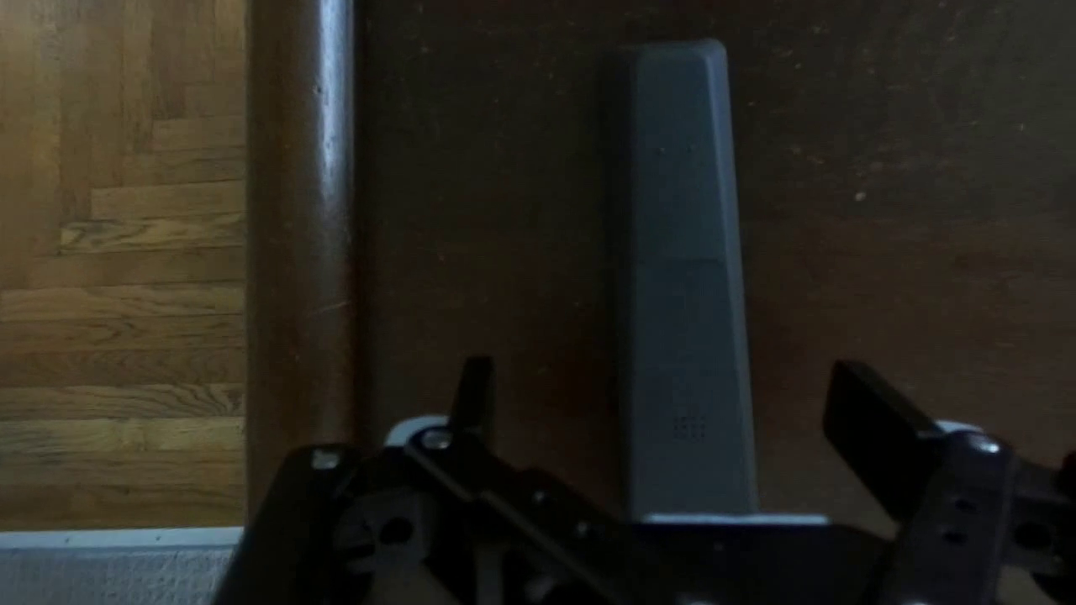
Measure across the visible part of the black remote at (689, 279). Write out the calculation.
Actual size ≈ 4.3 cm
Edge pixels: (616, 284), (742, 276)
Size in pixels = √((742 − 616)² + (284 − 276)²) = 126 px
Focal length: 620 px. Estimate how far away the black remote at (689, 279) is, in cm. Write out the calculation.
Depth = focal length × actual size / size in pixels = 620 × 4.3 / 126 = 21.2 cm
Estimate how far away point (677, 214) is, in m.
0.209
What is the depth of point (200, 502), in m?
0.963
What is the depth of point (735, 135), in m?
0.232
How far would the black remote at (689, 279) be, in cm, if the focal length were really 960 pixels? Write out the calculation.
Depth = focal length × actual size / size in pixels = 960 × 4.3 / 126 = 32.8 cm
